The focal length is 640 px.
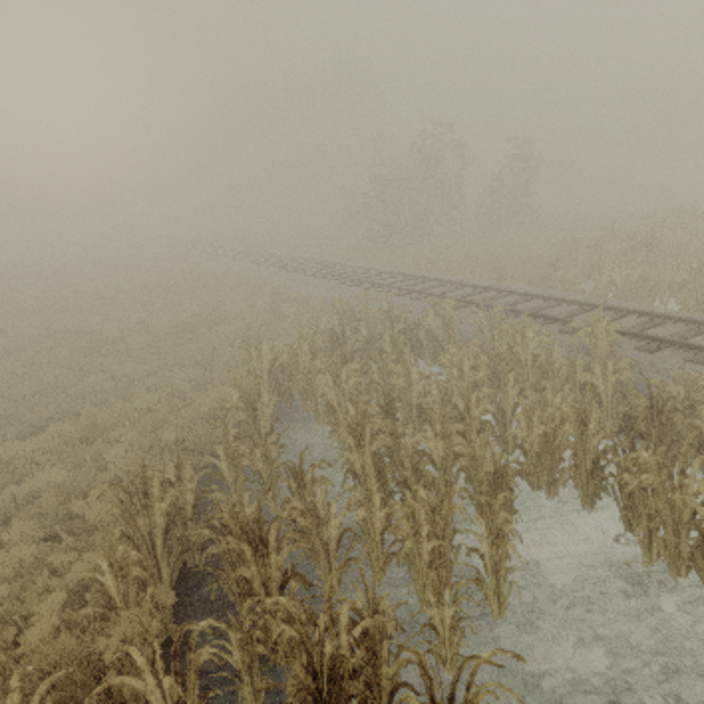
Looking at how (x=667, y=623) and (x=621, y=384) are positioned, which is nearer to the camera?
(x=667, y=623)

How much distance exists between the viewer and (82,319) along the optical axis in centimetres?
2885

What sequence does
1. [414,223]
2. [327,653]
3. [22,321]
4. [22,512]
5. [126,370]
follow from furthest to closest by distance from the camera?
[414,223] → [22,321] → [126,370] → [22,512] → [327,653]

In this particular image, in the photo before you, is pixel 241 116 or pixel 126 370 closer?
pixel 126 370

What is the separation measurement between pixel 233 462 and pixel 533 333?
6916 mm

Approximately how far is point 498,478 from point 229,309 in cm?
1883

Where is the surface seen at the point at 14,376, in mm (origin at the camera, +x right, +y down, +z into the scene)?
(-9910, 683, 21319)

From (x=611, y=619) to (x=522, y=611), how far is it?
39.7 inches

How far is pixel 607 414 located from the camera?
10.7 m

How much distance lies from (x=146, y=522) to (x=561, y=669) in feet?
17.0

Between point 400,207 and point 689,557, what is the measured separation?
33581 mm

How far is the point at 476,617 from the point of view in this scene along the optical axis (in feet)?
23.9

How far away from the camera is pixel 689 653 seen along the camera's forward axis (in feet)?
20.2

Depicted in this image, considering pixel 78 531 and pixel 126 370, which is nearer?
pixel 78 531

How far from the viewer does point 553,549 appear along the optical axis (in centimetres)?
820

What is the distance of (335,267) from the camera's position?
31.6 meters

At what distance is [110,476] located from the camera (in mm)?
12305

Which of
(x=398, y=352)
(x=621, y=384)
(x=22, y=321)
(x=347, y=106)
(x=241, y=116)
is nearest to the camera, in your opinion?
(x=621, y=384)

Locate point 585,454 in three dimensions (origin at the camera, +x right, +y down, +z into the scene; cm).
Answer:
(328, 141, 846)

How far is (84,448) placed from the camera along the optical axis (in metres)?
14.0
